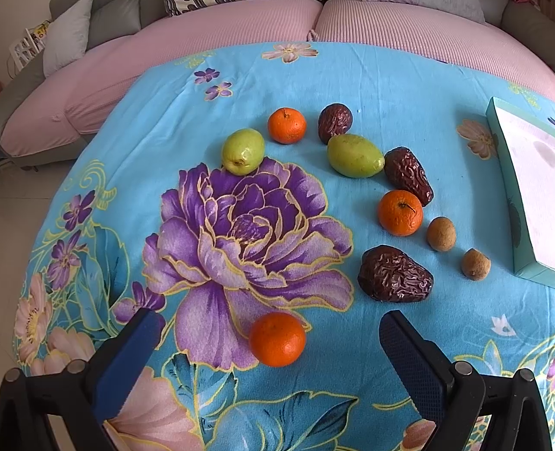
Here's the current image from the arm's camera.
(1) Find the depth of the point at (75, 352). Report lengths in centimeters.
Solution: Around 17.1 cm
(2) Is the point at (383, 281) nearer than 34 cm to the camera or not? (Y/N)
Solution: Y
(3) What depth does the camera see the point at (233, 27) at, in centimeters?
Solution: Around 48.3 cm
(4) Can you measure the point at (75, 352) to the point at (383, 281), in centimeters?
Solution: Around 26.6 cm
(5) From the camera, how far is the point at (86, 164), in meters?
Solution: Around 0.280 m
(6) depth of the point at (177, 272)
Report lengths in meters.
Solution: Around 0.200 m
